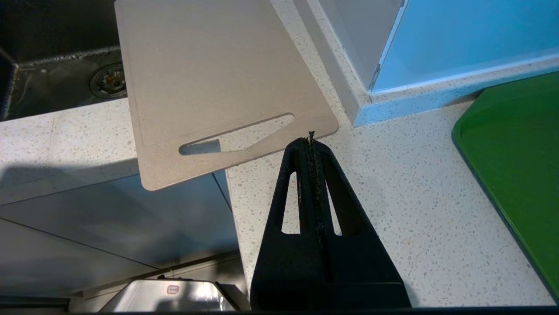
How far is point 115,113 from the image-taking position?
378mm

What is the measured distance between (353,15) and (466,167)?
0.743 feet

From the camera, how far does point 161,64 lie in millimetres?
411

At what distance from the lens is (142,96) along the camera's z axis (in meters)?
0.384

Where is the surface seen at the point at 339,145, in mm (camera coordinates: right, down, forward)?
(72, -14, 350)

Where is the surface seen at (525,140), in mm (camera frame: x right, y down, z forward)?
(320, -22, 365)

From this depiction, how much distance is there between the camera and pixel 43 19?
65.2 cm

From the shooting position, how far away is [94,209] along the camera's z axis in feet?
1.540

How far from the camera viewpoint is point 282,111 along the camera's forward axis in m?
0.370

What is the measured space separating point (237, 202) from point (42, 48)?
75.4cm

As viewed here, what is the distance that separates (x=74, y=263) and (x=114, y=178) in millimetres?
534

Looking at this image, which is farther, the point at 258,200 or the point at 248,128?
the point at 248,128

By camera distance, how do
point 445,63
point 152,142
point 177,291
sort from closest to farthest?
point 445,63, point 152,142, point 177,291

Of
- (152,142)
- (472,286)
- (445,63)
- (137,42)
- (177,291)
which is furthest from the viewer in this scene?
(177,291)

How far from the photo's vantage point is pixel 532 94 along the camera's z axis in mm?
363

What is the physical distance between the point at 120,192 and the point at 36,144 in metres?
0.126

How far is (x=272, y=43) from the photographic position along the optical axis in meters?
0.429

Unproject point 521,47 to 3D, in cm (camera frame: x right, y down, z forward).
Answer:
(28.4, -13.0, 33.1)

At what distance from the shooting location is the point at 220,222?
0.714 meters

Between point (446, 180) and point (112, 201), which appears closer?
point (446, 180)

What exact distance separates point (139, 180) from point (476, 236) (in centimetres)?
44.7

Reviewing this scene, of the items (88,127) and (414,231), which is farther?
(88,127)

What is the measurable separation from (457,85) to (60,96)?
0.829m
